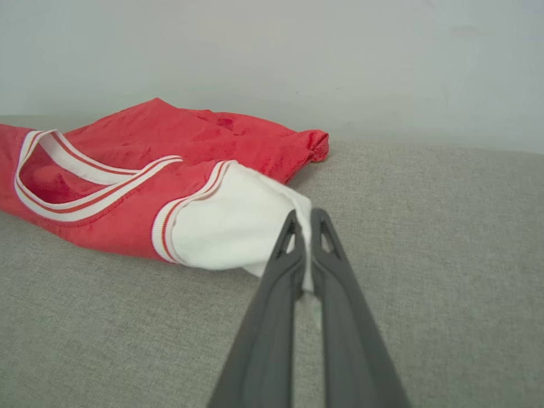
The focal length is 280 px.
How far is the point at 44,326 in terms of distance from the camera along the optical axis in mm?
202

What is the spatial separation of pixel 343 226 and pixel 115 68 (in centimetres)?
50.8

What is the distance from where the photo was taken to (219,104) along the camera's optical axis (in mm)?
506

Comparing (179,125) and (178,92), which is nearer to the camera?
(179,125)

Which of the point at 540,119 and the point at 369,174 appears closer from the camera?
the point at 369,174

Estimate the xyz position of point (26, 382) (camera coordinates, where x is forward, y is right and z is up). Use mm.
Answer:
(180, -153, -112)

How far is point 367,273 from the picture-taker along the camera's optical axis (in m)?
0.199

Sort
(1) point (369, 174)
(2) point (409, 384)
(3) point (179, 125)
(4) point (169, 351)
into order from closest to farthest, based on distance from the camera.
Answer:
(2) point (409, 384) < (4) point (169, 351) < (1) point (369, 174) < (3) point (179, 125)

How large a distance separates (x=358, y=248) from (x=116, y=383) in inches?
7.17

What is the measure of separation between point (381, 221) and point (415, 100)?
0.280 m

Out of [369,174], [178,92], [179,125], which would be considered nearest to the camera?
[369,174]

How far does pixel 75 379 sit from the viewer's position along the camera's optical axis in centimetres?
17.8

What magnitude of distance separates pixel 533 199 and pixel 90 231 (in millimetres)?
388

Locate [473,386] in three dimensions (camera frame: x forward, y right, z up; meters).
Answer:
(0.149, 0.120, -0.110)

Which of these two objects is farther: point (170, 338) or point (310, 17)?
point (310, 17)

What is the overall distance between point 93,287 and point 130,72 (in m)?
0.429

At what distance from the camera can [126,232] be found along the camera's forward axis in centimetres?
20.3

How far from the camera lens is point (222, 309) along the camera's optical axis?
0.637 ft

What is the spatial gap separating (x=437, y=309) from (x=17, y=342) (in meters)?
0.286

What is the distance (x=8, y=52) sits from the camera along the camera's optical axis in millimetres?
546

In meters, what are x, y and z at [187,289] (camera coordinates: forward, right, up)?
(0.206, -0.060, -0.061)

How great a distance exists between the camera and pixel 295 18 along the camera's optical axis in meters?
0.369

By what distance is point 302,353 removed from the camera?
166 millimetres
